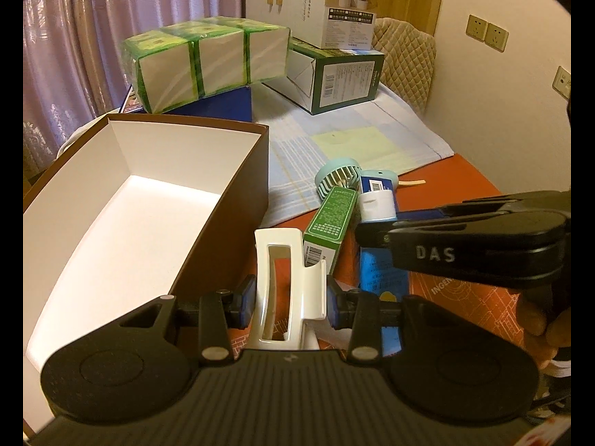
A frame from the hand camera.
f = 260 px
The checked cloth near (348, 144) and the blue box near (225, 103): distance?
Straight line: 220 millimeters.
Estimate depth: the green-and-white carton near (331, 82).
Roughly 446 millimeters from the viewpoint.
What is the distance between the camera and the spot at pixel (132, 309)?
About 228 millimeters from the camera.
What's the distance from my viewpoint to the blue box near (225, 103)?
I'd estimate 373 millimeters.
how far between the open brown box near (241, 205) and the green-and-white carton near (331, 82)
They're about 360 millimeters apart.
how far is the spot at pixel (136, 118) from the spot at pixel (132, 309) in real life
roughly 231 millimeters
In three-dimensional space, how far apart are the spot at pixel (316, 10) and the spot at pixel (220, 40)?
approx 231 millimeters
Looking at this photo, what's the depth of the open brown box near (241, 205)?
It's roughly 222 millimeters from the lens.
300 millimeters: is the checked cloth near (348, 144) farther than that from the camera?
yep
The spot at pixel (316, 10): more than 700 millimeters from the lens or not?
nope
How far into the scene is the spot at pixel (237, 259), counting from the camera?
Somewhere near 244 millimeters.
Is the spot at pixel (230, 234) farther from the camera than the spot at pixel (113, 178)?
nope
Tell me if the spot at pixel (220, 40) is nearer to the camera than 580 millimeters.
yep
